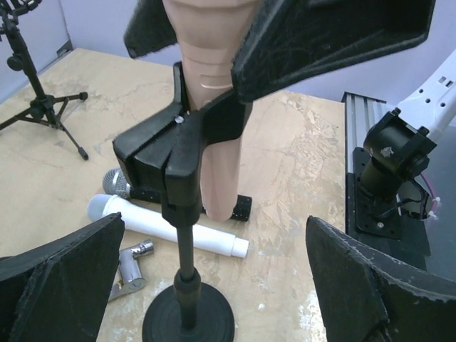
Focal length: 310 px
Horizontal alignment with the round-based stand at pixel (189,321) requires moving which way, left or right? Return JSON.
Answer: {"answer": "left"}
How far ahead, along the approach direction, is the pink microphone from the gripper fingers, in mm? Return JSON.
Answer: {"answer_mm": 39}
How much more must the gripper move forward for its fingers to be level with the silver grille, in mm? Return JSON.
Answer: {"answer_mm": 214}
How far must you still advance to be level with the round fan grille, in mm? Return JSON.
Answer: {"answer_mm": null}
